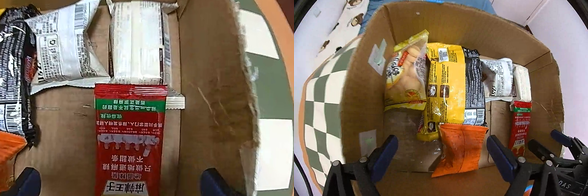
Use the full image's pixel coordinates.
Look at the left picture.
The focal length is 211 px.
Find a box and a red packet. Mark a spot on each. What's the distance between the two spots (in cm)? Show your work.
Box: at (213, 91), depth: about 13.0 cm
Red packet: at (130, 153), depth: about 17.1 cm
Gap in the image plane: about 7.2 cm
Depth gap = 17.1 - 13.0 = 4.1 cm
Distance = sqrt(gap in the image plane^2 + depth gap^2) = sqrt(7.2^2 + 4.1^2) = 8.3 cm
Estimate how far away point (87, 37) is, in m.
0.183
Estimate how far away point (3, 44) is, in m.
0.178
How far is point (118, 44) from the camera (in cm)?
17.4
